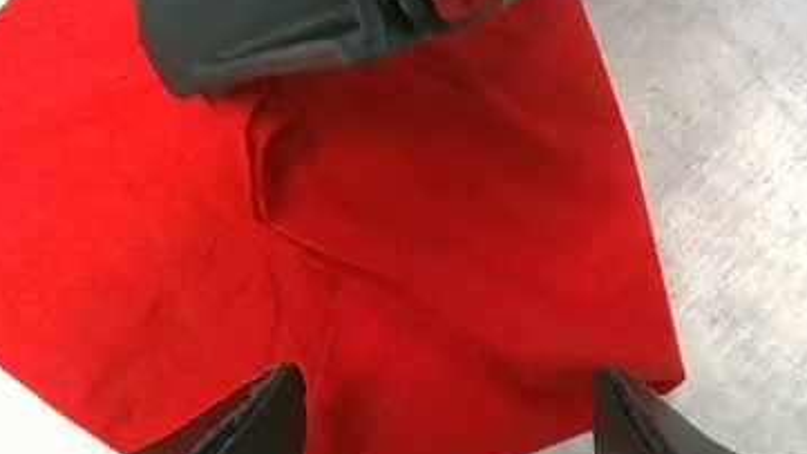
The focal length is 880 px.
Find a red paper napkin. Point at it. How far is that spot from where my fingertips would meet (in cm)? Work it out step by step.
Where the fingertips would meet: at (450, 384), depth ≈ 14.9 cm
Red paper napkin: at (419, 227), depth ≈ 18.7 cm
Forward = object depth - fingertip depth = 18.7 - 14.9 = 3.8 cm
Right of the fingertips ≈ -0.8 cm
Down from the fingertips ≈ -2.9 cm
Straight-line distance = √(forward² + right² + down²) = √(3.8² + (-0.8)² + (-2.9)²) = 4.8 cm
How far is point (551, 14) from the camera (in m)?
0.20
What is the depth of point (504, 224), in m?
0.19
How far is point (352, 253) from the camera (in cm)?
18.5
